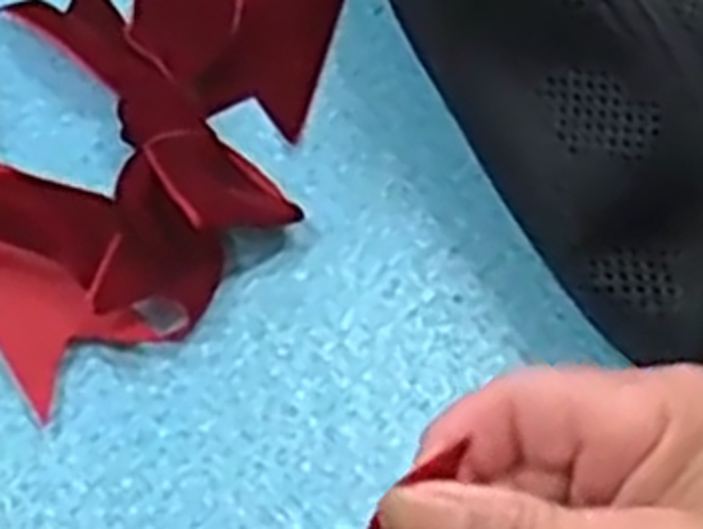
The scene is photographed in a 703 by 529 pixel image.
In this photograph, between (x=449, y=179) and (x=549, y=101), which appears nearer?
(x=549, y=101)

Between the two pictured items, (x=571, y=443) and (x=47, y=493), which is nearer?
(x=571, y=443)

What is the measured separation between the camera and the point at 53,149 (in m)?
0.445

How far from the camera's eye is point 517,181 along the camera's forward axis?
408 mm

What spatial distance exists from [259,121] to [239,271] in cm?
5.9

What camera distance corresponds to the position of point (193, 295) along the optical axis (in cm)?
41.1

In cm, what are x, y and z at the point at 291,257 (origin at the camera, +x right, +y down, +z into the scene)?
(-1.9, -0.2, 43.0)

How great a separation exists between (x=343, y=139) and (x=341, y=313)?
0.066 meters

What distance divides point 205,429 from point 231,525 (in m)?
0.030

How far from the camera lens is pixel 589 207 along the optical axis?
1.287ft

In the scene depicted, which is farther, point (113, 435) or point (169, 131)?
point (169, 131)

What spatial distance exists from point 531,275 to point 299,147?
0.290 feet

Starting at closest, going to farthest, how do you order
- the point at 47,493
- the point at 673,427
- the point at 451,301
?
the point at 673,427
the point at 47,493
the point at 451,301

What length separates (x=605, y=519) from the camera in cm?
30.6

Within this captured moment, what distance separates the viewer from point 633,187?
386 mm

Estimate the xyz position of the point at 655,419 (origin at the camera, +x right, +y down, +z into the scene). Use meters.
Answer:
(0.068, 0.034, 0.310)

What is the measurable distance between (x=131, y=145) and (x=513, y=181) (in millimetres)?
126

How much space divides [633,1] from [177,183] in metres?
0.145

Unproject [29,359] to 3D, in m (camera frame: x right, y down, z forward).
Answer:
(-0.095, 0.028, 0.401)

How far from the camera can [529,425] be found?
324mm

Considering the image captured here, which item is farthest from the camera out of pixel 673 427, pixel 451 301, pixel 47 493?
pixel 451 301

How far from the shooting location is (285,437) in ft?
1.302

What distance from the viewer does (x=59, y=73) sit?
1.511ft
